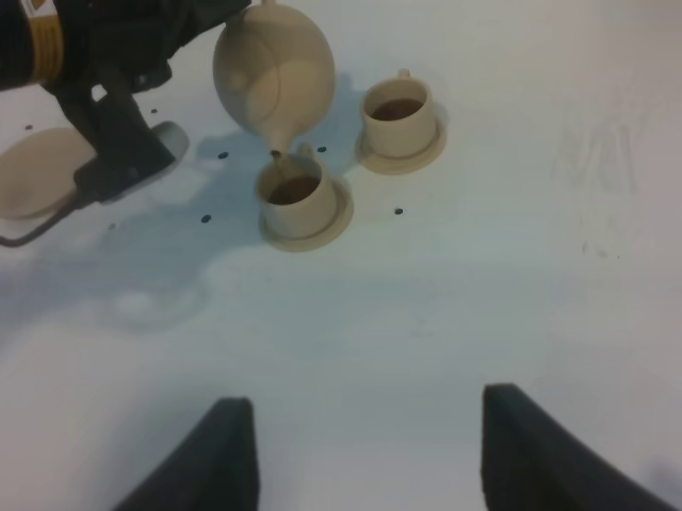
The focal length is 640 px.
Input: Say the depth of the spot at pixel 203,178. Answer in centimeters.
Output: 53.4 centimetres
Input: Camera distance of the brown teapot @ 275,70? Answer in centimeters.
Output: 39.9 centimetres
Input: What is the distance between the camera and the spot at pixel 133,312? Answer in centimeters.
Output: 46.0 centimetres
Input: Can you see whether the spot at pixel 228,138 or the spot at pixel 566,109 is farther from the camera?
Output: the spot at pixel 228,138
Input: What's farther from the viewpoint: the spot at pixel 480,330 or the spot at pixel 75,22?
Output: the spot at pixel 480,330
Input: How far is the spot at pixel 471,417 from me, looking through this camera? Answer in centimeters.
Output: 35.4 centimetres
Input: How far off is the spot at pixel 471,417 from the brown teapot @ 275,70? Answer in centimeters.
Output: 23.7 centimetres
